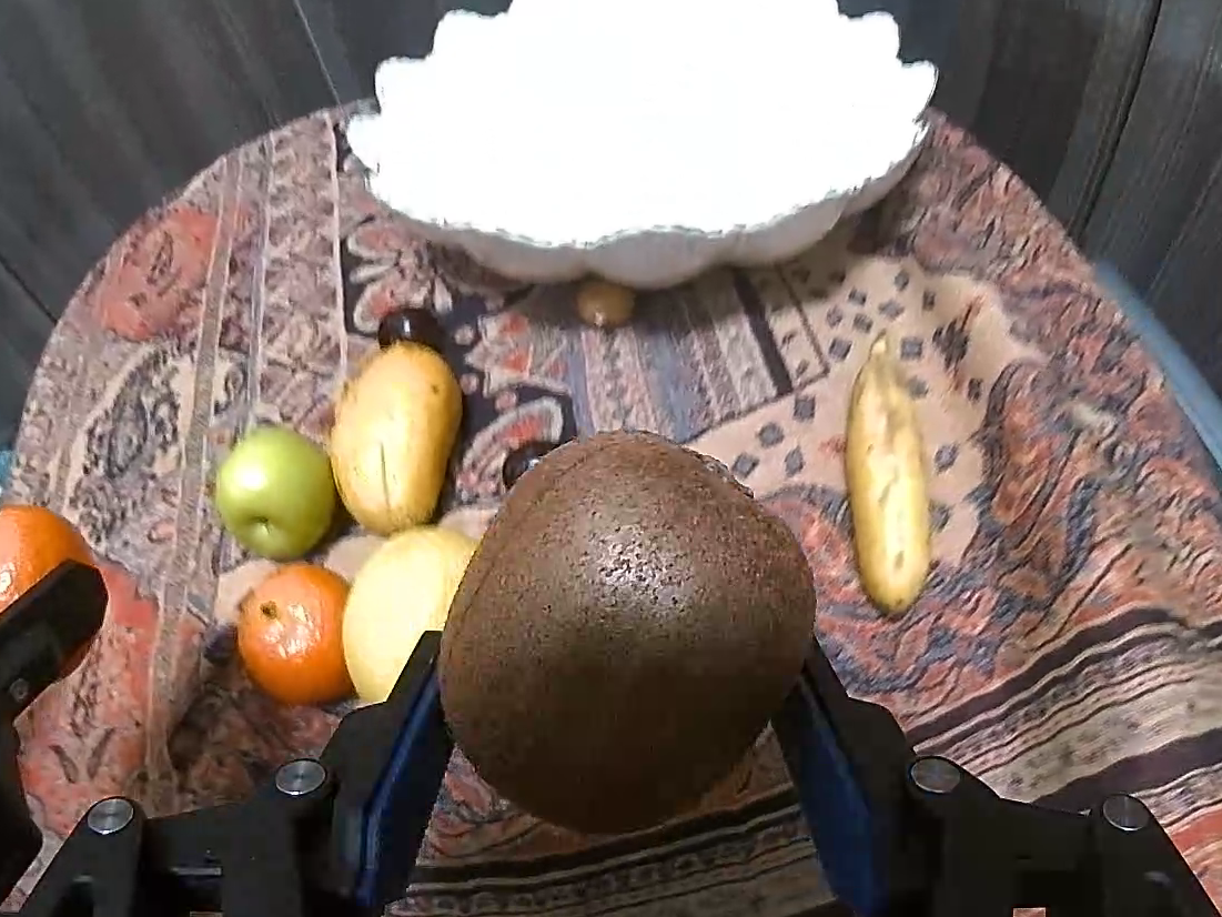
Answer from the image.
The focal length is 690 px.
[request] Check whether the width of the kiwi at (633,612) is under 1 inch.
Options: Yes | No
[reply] No
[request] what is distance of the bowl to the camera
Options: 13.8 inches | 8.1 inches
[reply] 13.8 inches
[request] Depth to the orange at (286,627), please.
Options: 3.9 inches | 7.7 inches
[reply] 7.7 inches
